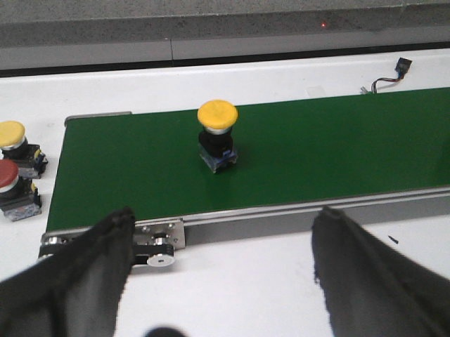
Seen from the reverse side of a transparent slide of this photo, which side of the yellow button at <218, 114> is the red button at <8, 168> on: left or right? right
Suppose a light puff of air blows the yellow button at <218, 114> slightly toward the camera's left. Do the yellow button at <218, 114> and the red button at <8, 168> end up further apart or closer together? closer together
